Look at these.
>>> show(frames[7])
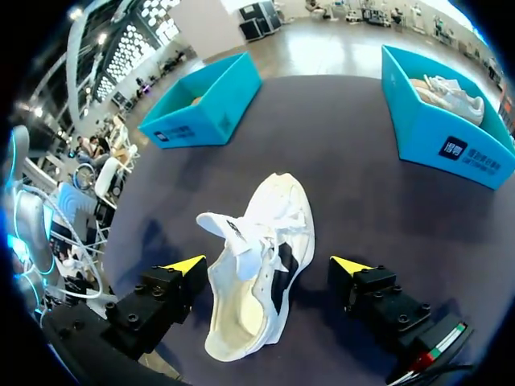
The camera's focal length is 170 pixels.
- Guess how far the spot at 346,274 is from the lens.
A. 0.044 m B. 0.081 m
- B
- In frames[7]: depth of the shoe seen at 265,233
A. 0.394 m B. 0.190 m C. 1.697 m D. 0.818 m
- B
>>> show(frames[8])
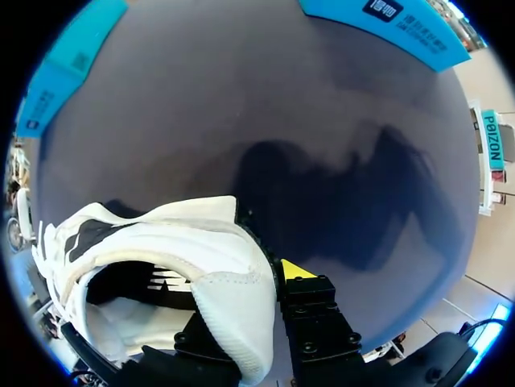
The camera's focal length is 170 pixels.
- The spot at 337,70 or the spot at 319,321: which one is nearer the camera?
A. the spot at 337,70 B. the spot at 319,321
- B
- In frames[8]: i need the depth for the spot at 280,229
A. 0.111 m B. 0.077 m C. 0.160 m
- C
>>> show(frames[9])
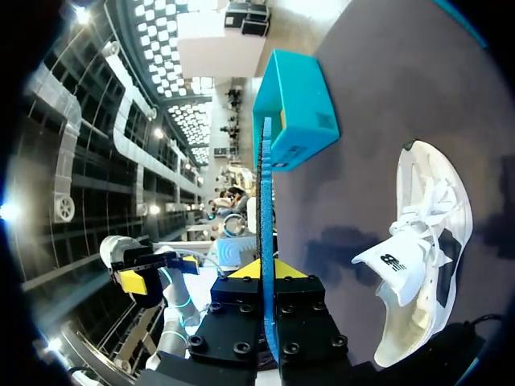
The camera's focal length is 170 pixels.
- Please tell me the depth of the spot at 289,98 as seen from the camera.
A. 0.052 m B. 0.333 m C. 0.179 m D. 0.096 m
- B
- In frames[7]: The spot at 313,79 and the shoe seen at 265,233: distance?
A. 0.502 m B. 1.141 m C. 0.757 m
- A
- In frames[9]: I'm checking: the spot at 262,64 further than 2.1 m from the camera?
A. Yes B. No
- A
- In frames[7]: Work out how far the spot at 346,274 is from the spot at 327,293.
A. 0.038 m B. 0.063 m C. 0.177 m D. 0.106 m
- C
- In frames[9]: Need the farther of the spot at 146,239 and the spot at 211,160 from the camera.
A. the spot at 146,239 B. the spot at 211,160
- B
